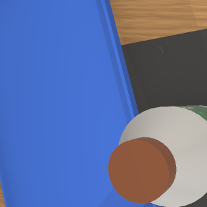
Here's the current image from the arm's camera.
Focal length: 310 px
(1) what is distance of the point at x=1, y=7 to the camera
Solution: The depth is 37.6 cm.
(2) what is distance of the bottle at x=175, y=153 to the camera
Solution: The depth is 15.5 cm.
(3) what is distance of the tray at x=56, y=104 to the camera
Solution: The depth is 33.9 cm.
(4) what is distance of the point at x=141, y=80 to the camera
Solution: The depth is 29.7 cm.
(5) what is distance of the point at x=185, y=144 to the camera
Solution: The depth is 16.0 cm.
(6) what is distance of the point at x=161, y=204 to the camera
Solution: The depth is 17.9 cm.
